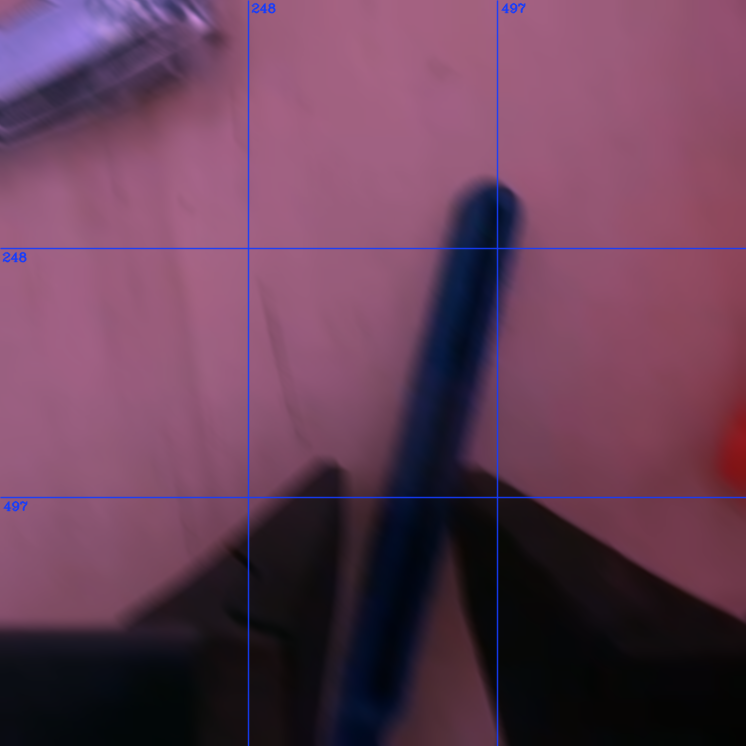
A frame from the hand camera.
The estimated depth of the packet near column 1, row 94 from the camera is 4.2 inches.
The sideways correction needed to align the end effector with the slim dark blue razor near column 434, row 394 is 0.1 inches right.
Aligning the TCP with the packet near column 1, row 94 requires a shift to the left.
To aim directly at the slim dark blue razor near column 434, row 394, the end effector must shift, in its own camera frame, up.
